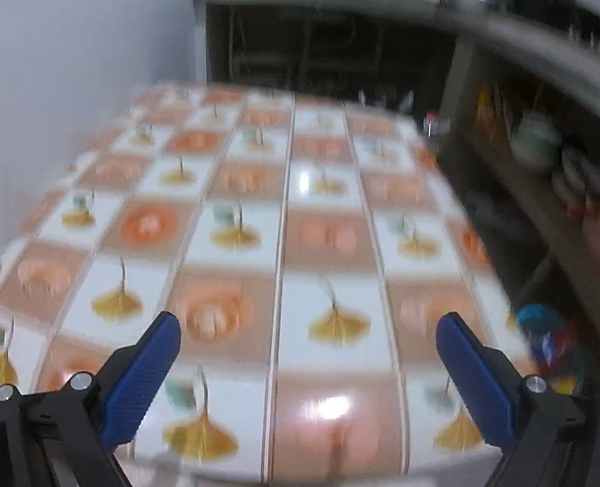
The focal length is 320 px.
- What distance is the basket at 544,347 from the camera at? No need to be exact.
- 467 mm
- Which is the more faraway one, the table at 253,213 or the point at 446,456?
- the table at 253,213
- Depth estimate for the point at 59,293, please. No need to be exact.
- 238 mm
